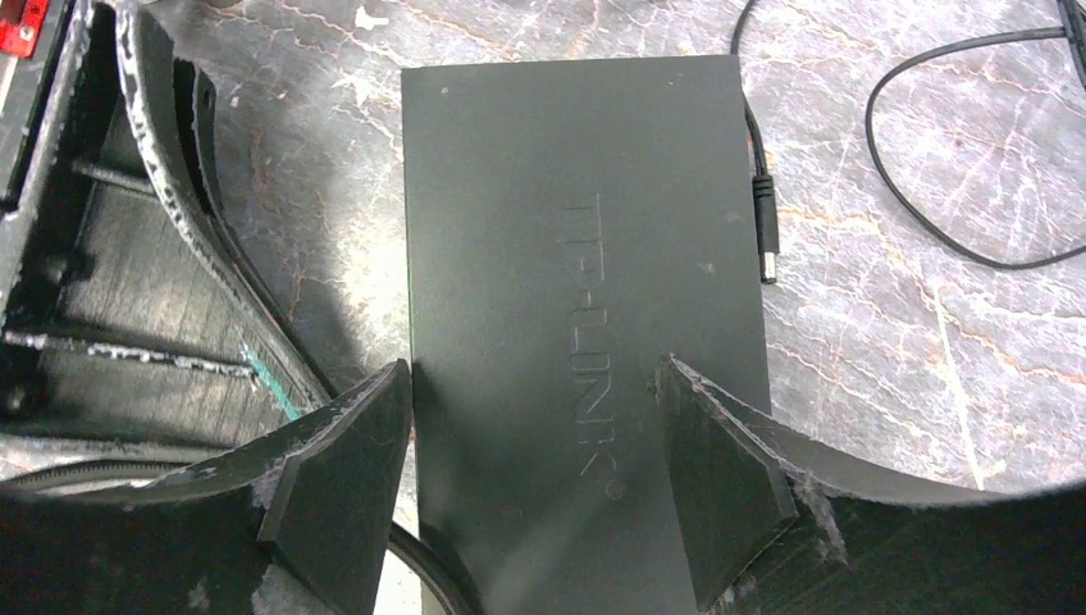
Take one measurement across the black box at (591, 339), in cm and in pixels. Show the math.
Physical size: about 9.8 cm
Edges: (413, 347), (763, 332)
Size in pixels = sqrt((763 - 413)^2 + (347 - 332)^2) = 350 px
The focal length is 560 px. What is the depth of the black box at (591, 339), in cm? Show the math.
Distance = focal length * physical size / size in pixels = 560 * 9.8 / 350 = 15.7 cm
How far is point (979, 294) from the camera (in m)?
0.184
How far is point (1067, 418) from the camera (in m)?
0.181
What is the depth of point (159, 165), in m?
0.120
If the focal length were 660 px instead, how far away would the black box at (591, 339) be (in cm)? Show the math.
Distance = focal length * physical size / size in pixels = 660 * 9.8 / 350 = 18.5 cm
